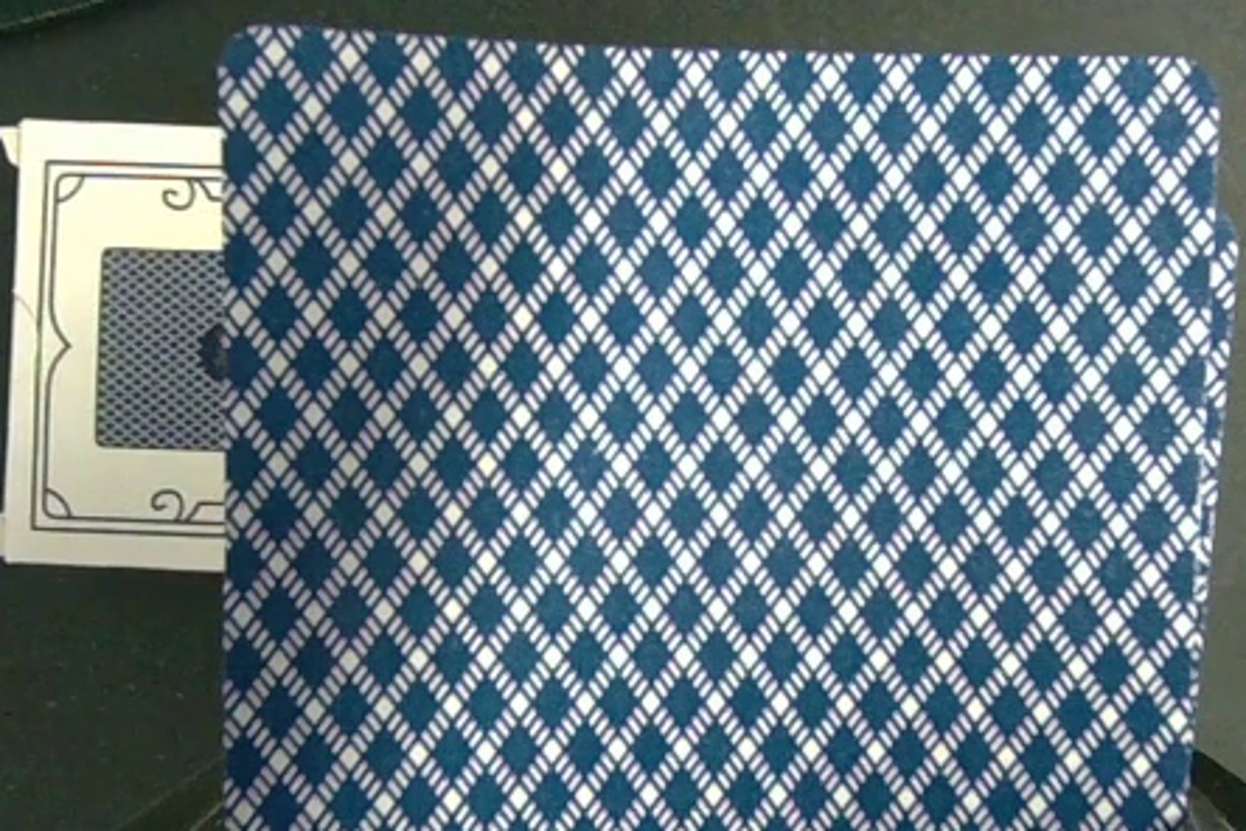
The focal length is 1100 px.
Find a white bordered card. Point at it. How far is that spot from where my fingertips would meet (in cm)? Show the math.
Where the fingertips would meet: pixel (709, 769), depth ≈ 9.6 cm
White bordered card: pixel (116, 383), depth ≈ 15.7 cm
Forward = object depth - fingertip depth = 15.7 - 9.6 = 6.1 cm
Right of the fingertips ≈ -8.5 cm
Down from the fingertips ≈ -3.4 cm
Distance = √(forward² + right² + down²) = √(6.1² + (-8.5)² + (-3.4)²) = 11.0 cm
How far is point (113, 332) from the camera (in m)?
0.157
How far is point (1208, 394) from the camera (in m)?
0.074
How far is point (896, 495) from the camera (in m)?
0.074
